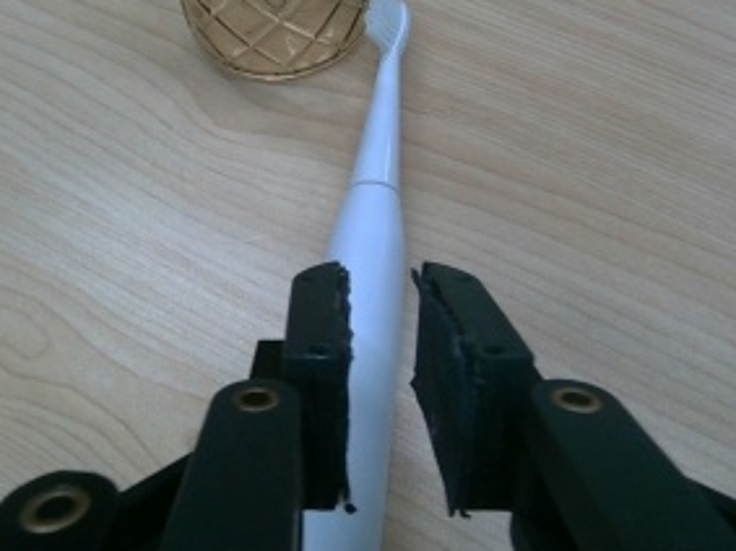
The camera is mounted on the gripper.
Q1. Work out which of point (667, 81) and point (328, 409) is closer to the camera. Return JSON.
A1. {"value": "point (328, 409)"}

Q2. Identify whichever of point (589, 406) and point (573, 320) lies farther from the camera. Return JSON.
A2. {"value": "point (573, 320)"}

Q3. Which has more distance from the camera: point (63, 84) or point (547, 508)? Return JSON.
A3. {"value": "point (63, 84)"}

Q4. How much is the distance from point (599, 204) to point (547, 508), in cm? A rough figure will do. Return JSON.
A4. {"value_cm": 14}

